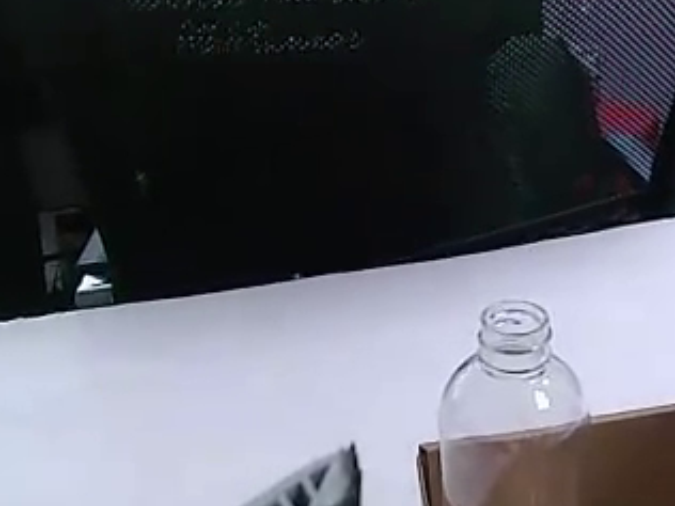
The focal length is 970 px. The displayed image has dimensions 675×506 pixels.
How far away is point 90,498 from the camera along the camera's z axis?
440 millimetres

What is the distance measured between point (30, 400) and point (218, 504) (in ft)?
0.438

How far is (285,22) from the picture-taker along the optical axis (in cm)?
61.5

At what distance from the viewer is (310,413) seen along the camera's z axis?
1.558 feet

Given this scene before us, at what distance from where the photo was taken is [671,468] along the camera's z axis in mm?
355

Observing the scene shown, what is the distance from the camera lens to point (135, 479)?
0.447m

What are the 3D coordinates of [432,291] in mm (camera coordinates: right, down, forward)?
(56, 23, 562)

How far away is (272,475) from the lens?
0.438 m

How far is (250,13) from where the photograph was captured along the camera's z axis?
0.610m

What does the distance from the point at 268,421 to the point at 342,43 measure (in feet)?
0.877

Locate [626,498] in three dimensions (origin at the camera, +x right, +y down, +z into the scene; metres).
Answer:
(0.110, 0.093, 0.360)

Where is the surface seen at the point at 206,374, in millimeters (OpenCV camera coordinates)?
(-68, 64, 511)

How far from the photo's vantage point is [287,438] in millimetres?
459

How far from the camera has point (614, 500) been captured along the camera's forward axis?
0.360 m
